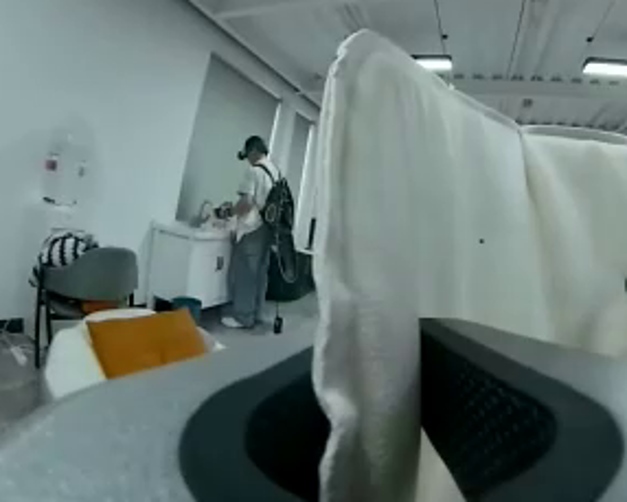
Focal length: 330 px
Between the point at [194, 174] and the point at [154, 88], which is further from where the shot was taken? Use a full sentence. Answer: Comparing how far the point at [154, 88] and the point at [194, 174] are from the camera, the farther is the point at [194, 174].
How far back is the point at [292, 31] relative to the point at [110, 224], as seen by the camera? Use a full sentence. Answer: The additional distance from the camera to the point at [292, 31], beyond the point at [110, 224], is 0.51 metres.
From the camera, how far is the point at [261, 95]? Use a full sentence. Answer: The camera's distance to the point at [261, 95] comes out to 3.78 metres.
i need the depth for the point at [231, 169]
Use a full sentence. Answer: The estimated depth of the point at [231, 169] from the camera is 3.62 metres.
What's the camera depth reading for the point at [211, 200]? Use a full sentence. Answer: The z-distance from the camera to the point at [211, 200] is 3.45 metres.
